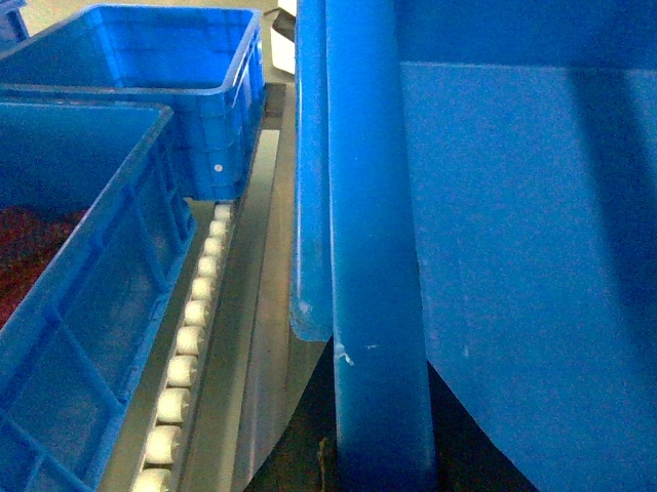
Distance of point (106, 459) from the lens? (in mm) 342 millimeters
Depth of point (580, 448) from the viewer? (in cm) 21.3 centimeters
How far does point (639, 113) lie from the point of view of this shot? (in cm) 28.7 centimeters
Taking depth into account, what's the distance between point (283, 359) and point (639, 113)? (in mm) 319 millimeters
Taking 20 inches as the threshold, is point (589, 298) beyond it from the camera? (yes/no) no
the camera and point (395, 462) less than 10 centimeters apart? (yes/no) yes
